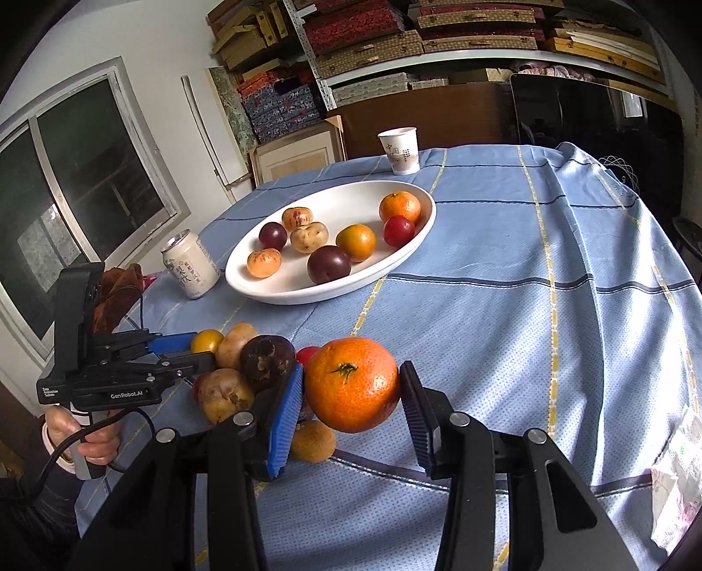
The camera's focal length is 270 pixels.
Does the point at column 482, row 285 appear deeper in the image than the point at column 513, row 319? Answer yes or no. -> Yes.
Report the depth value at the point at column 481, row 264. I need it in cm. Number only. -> 23.2
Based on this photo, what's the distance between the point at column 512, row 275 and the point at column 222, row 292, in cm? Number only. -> 34.8
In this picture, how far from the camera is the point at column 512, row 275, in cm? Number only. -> 21.0
